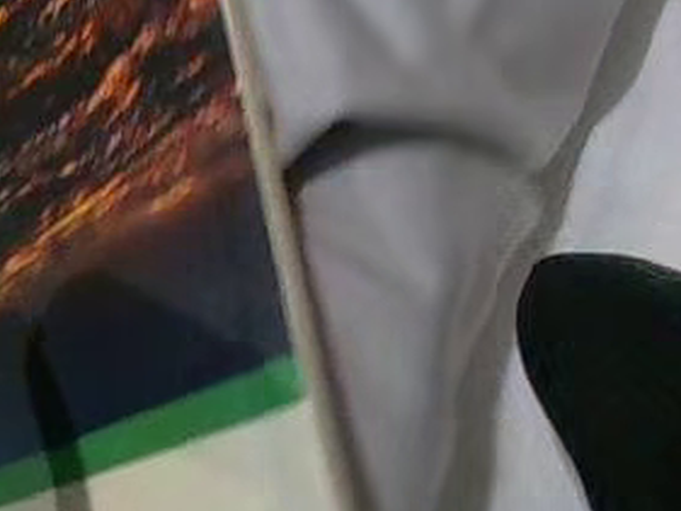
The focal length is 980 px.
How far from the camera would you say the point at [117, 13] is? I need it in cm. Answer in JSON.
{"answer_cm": 12.7}
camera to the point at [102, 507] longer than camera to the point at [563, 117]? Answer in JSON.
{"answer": false}
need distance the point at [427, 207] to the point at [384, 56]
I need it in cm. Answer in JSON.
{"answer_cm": 1.8}
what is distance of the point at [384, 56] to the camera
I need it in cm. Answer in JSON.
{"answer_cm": 11.0}
